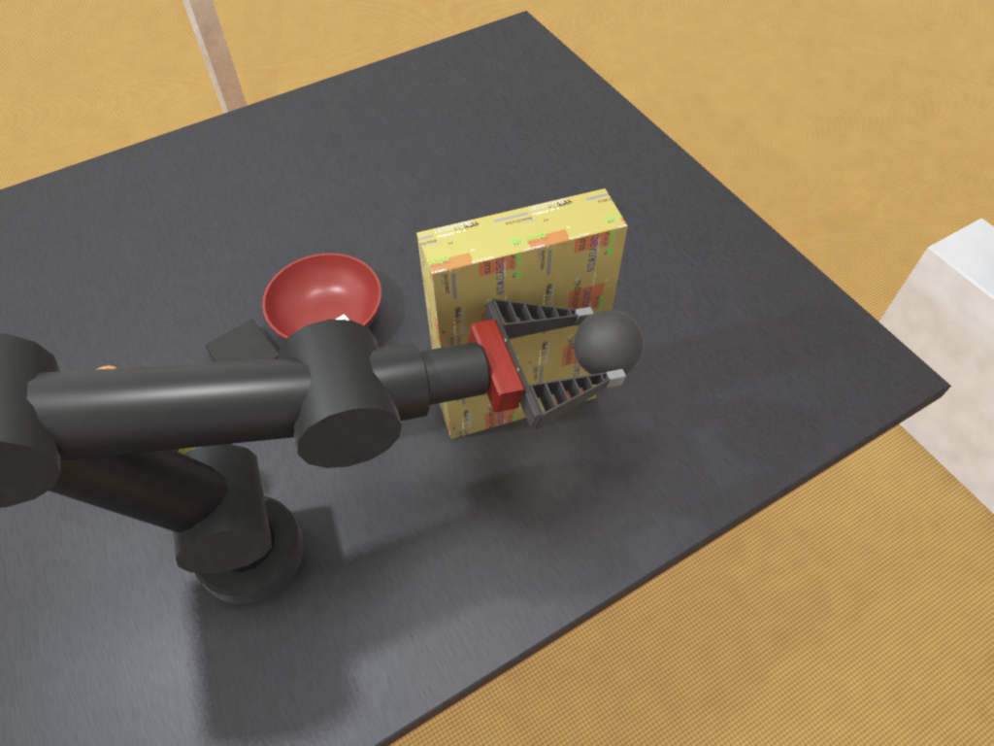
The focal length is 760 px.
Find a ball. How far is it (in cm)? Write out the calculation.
Position in the image: (609, 342)
Edge pixels: (574, 342), (644, 342)
Apparent size = 644 − 574 = 70 px
Real size ≈ 6.4 cm
Distance from the camera = focal length × real size / apparent size = 760 × 6.4 / 70 = 69.5 cm
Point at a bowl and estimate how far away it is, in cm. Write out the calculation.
Position in the image: (321, 292)
Edge pixels: (263, 302), (380, 284)
Apparent size = √((380 − 263)² + (302 − 284)²) = 118 px
Real size ≈ 15.3 cm
Distance from the camera = focal length × real size / apparent size = 760 × 15.3 / 118 = 98.5 cm
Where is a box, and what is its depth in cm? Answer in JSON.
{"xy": [525, 270], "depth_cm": 70.2}
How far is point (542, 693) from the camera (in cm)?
158.1
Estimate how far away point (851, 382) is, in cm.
95.1
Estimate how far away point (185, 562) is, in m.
0.697
